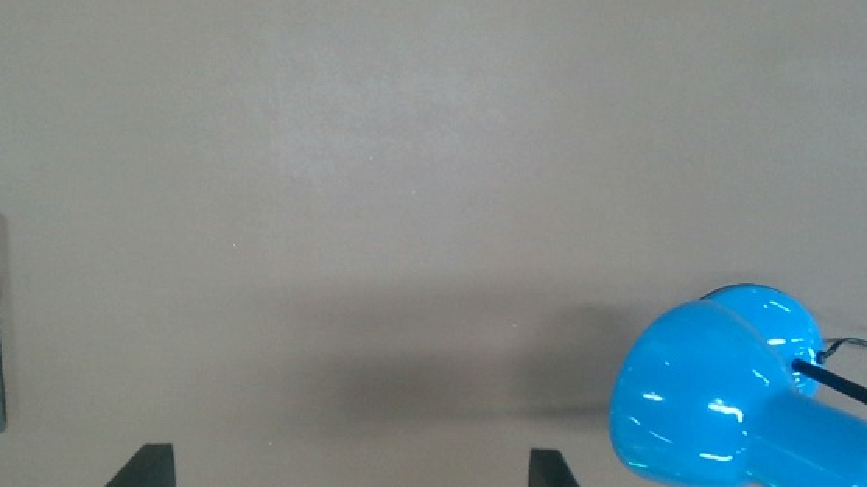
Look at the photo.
Figure out whether the lamp lies left or right of the hand.
(a) left
(b) right
b
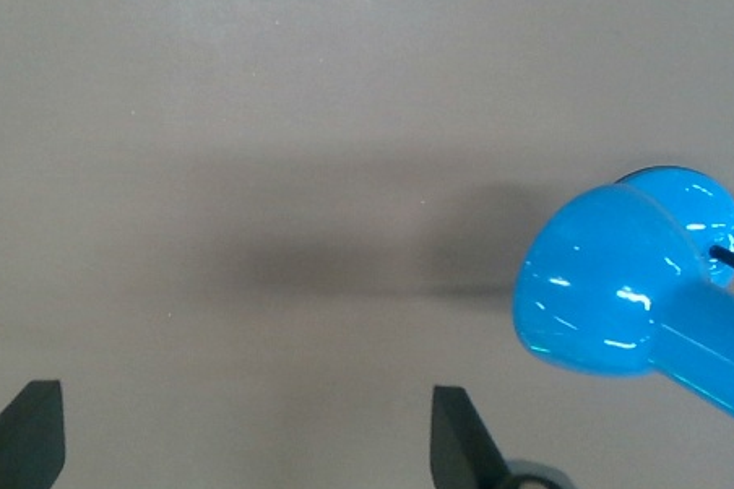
Figure out whether the blue desk lamp at 648,298 lies left or right of the hand.
(a) right
(b) left
a
